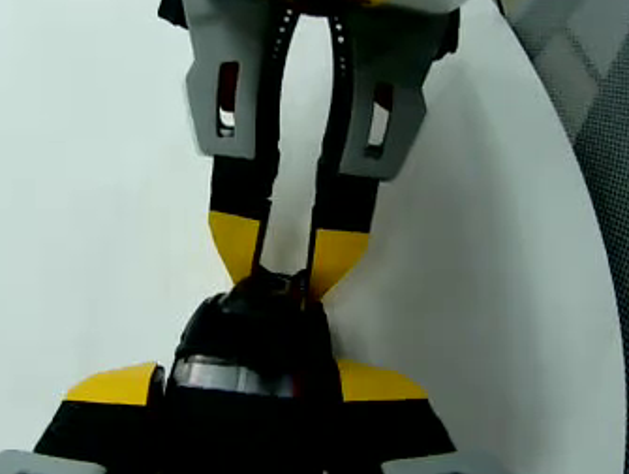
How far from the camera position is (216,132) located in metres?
0.131

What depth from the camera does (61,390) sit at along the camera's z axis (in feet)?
0.504

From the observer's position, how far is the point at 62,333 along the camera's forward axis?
167mm

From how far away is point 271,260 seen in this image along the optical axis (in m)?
0.191

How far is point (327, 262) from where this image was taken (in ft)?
0.513

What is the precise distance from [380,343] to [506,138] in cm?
15.6

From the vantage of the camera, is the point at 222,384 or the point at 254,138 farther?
the point at 254,138

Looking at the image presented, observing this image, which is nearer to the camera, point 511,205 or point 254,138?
point 254,138

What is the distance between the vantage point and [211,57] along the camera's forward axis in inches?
4.60

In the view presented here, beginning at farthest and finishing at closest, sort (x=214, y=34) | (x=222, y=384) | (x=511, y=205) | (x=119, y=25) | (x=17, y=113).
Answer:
1. (x=119, y=25)
2. (x=17, y=113)
3. (x=511, y=205)
4. (x=214, y=34)
5. (x=222, y=384)

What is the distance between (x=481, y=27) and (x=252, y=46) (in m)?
0.268

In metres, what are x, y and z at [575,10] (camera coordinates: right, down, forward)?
(0.241, -0.184, 0.251)

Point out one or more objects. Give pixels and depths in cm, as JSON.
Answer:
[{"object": "tape measure", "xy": [243, 450], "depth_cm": 8.2}]

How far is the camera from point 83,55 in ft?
0.860

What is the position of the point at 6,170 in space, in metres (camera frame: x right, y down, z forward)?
(-0.209, -0.040, 0.208)

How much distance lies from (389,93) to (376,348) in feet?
0.360

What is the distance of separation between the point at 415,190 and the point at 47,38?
350 mm

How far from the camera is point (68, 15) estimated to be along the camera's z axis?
0.966 ft
